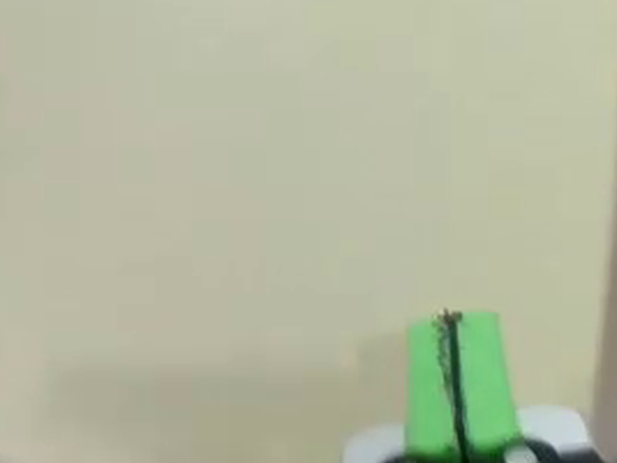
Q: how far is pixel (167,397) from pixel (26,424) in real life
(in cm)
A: I get 3.6 cm.
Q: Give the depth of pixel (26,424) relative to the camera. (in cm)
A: It's roughly 19.4 cm from the lens.
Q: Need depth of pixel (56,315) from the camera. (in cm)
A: Looks like 20.0 cm.
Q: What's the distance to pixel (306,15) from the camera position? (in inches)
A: Pixel (306,15) sits about 8.7 in away.
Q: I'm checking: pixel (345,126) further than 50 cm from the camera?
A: No
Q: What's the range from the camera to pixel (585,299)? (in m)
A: Close to 0.201 m.
